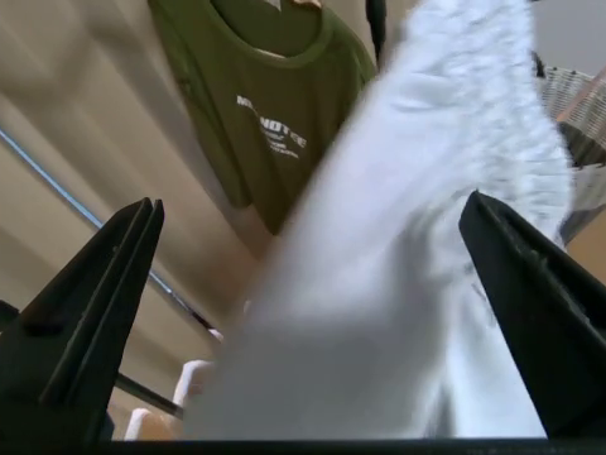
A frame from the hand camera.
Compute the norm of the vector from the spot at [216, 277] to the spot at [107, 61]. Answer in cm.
65.5 cm

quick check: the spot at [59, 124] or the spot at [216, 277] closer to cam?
the spot at [59, 124]

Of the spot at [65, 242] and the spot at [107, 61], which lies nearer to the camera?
the spot at [107, 61]

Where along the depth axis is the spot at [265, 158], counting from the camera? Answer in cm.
73.6 cm

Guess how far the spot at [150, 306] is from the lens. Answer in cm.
95.3 cm

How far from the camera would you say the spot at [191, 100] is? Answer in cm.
73.7 cm

